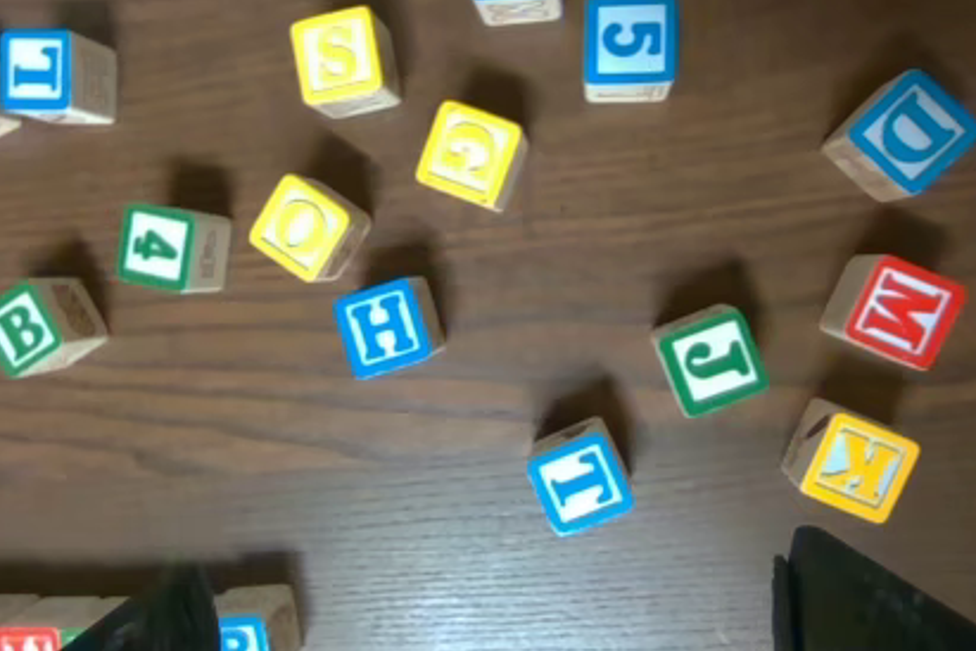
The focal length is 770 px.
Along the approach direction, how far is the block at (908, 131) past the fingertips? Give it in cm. 18.1 centimeters ahead.
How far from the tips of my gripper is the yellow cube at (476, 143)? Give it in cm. 20.1 centimeters.
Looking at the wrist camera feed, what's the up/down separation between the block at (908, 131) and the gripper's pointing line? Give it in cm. Jog 2.6 centimeters up.
